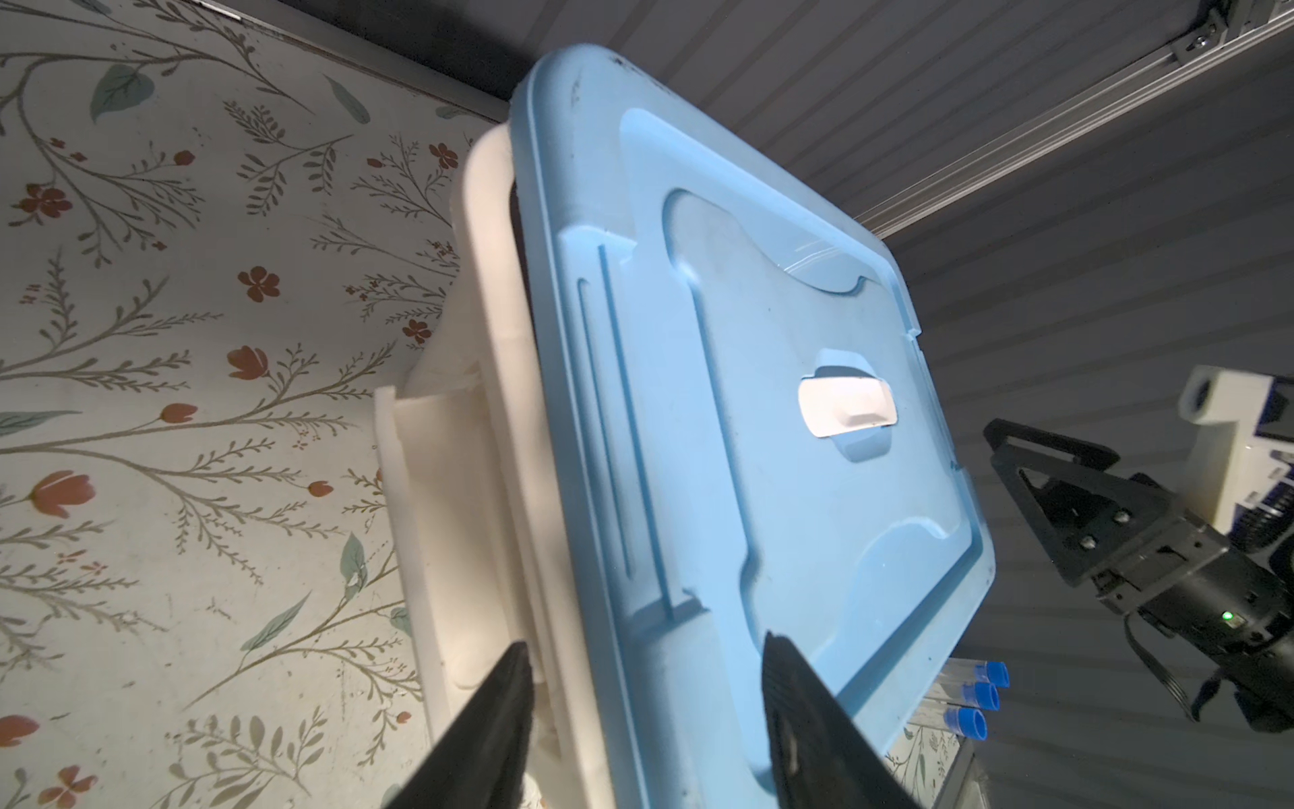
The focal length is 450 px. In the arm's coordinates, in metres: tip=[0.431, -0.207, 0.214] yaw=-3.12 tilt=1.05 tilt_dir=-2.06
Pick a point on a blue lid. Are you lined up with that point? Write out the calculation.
Blue lid: pixel (712, 290)
Where the gripper would land, going straight down: (628, 665)
Offset right in the picture ≈ 0.036 m
Offset up in the picture ≈ 0.107 m
Picture right, in the arm's axes = (cos(yaw), sin(yaw)) = (cos(-3.12), sin(-3.12)) = (-1.000, -0.022)
Picture up, in the arm's axes = (-sin(yaw), cos(yaw)) = (0.022, -1.000)
Move = offset right × picture right + offset up × picture up = 0.036 × (-1.000, -0.022) + 0.107 × (0.022, -1.000) = (-0.034, -0.108) m
New position = tip + move = (0.431, -0.207) + (-0.034, -0.108) = (0.397, -0.315) m
Length of the move = √((-0.034)² + (-0.108)²) = 0.113 m
Lined up (within 0.02 m)? 0.113 ≥ 0.02, so no
